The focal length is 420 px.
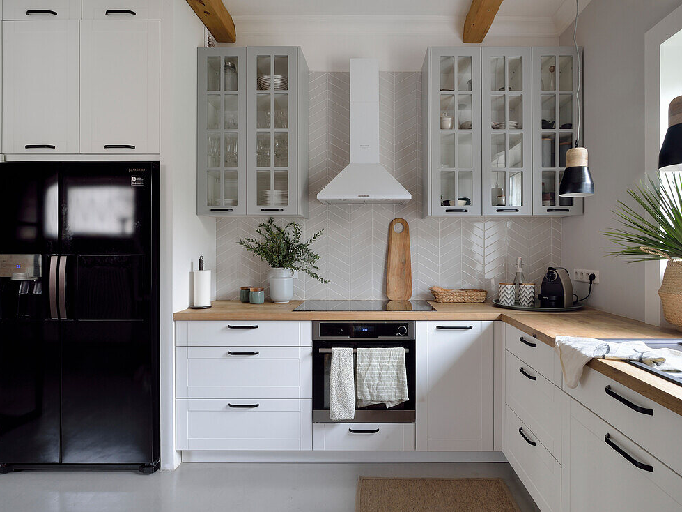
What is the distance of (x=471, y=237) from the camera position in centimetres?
308

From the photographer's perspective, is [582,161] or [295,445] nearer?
[582,161]

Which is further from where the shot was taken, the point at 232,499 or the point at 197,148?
the point at 197,148

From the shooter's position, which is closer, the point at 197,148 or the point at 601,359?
the point at 601,359

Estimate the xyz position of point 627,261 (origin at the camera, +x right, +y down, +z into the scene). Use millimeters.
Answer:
(1426, 26, 2077)

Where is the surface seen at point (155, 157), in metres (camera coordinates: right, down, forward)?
(-1.05, -0.55, 2.44)

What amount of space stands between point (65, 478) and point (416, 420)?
1970mm

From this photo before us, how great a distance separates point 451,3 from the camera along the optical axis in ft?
9.30

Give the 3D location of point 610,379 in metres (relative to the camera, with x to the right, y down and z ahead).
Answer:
(0.86, 0.40, 1.34)

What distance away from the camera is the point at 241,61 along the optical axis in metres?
2.82

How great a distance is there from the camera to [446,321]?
2.43 m

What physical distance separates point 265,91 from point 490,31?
5.54 feet

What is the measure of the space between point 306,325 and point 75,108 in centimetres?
180

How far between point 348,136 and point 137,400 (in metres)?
2.17

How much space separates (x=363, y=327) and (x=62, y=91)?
2.17 m

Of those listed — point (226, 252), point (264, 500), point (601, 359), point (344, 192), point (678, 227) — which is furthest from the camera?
point (226, 252)

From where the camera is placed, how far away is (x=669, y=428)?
1042mm

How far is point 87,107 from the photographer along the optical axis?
2.44 meters

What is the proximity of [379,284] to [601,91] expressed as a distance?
1846mm

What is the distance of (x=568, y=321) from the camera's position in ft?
6.88

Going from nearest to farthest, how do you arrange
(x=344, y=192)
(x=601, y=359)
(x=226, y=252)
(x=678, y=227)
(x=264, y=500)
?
(x=601, y=359)
(x=678, y=227)
(x=264, y=500)
(x=344, y=192)
(x=226, y=252)

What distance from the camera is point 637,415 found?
1182 millimetres

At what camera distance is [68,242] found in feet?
7.74
